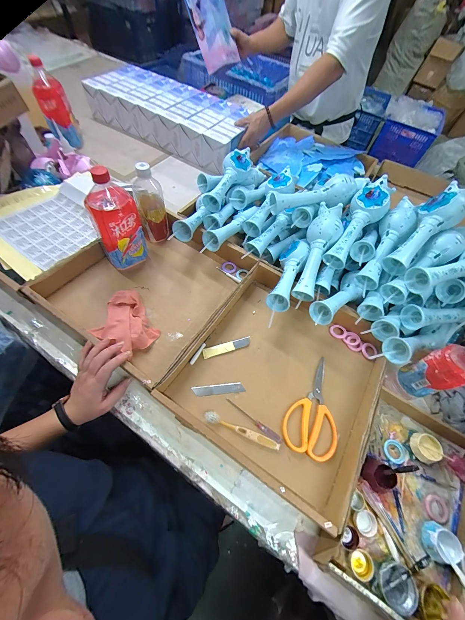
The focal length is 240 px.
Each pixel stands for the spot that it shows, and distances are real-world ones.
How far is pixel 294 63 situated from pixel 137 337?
1180mm

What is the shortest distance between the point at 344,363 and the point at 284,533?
12.52 inches

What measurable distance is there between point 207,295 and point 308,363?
27.6 centimetres

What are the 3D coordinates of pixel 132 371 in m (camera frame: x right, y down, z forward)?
(-0.175, 0.107, 0.425)

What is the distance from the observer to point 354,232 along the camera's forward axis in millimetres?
539

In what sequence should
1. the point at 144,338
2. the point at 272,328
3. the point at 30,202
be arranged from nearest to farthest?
1. the point at 144,338
2. the point at 272,328
3. the point at 30,202

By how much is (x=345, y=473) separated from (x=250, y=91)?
1.335 meters

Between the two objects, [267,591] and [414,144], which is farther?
[414,144]

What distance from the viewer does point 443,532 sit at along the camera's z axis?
0.384m

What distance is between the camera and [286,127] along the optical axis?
939 millimetres

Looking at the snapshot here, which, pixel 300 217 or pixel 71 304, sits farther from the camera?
pixel 300 217

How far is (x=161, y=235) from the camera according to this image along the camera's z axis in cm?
64.4

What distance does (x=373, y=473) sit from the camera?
40.9 cm

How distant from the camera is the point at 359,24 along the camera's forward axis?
2.237 feet

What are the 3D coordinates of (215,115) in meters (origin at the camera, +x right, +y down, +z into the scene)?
(-0.057, -0.653, 0.820)

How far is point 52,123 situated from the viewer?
72.3cm

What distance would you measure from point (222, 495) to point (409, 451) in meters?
0.346

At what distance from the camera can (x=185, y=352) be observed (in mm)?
456

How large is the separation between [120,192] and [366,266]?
534 mm

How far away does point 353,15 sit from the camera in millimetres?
672

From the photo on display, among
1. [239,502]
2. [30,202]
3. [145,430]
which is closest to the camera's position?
[239,502]

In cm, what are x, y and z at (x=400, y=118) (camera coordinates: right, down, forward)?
(118.0, -134.6, 171.3)

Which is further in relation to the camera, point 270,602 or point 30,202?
point 270,602
